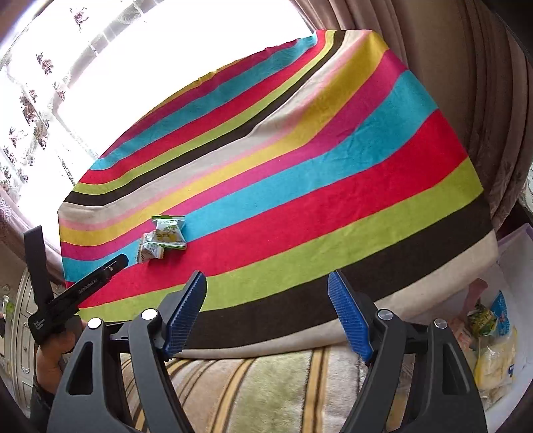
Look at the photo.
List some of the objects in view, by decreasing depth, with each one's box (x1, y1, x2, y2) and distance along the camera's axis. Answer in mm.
- colorful striped blanket: [59, 30, 497, 357]; 310 mm
- green snack packet: [151, 215, 187, 250]; 285 mm

